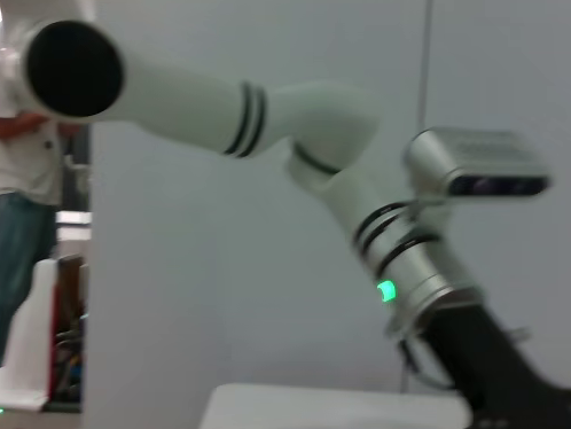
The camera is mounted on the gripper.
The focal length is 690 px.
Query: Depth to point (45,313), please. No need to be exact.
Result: about 203 cm
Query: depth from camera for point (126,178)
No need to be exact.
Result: about 73 cm
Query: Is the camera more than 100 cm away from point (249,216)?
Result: no
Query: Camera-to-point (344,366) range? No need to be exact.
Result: about 74 cm
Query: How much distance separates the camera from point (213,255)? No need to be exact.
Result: about 74 cm
